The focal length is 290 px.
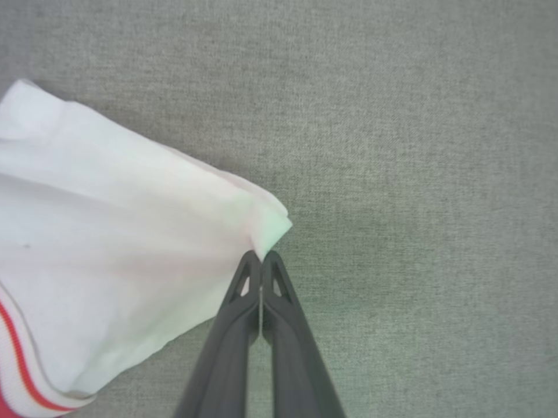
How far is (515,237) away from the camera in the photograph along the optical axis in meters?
0.155

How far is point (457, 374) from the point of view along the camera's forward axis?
0.467 feet

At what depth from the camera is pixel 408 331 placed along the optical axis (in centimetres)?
13.9

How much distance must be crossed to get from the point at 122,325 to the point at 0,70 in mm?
123

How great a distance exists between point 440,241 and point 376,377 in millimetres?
71

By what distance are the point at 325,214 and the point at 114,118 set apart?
0.104 m

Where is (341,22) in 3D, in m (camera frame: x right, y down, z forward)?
(0.032, -0.096, 0.148)

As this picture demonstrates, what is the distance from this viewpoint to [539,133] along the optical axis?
16.7 centimetres

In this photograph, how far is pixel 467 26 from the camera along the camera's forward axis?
0.542 ft

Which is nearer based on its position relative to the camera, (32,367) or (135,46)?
(32,367)

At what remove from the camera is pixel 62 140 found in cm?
10.5

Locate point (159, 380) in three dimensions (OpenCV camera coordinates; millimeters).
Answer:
(-51, 74, 119)

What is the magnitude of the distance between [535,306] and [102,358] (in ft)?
0.682

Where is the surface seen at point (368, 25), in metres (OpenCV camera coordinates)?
(0.046, -0.096, 0.151)

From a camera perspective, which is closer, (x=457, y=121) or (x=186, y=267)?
(x=186, y=267)

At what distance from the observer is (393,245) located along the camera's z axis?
140 millimetres

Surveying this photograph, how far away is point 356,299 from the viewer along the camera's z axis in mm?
135

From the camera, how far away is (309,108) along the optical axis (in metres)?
0.138

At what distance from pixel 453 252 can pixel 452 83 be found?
0.291 ft

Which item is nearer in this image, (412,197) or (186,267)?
(186,267)

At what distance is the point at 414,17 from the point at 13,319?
0.775 feet
